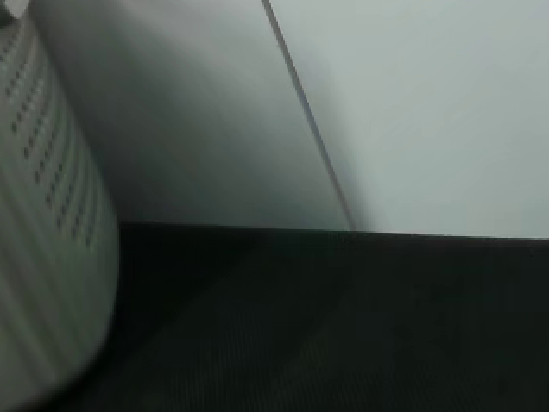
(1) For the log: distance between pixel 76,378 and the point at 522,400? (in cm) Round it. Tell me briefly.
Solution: Somewhere around 18cm.
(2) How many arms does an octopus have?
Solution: An octopus has eight arms.
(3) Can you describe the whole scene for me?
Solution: A dark, finely textured surface fills the lower part of the view, with a smooth pale surface above it crossed by a thin slanted line. On the left edge is a rounded, light grey object with rows of small dark holes or slots. The picture is dim and a little blurry.
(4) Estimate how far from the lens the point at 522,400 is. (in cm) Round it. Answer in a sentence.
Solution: It's about 39cm away.
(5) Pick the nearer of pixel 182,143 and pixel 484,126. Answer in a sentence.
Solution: Pretty sure it's pixel 484,126.
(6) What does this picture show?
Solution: It shows a dim, blurry close-up of a pale grey rounded object with rows of small openings, beside a dark surface and a whitish panel with a thin line across it.
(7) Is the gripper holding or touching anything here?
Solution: Nothing that can be clearly seen
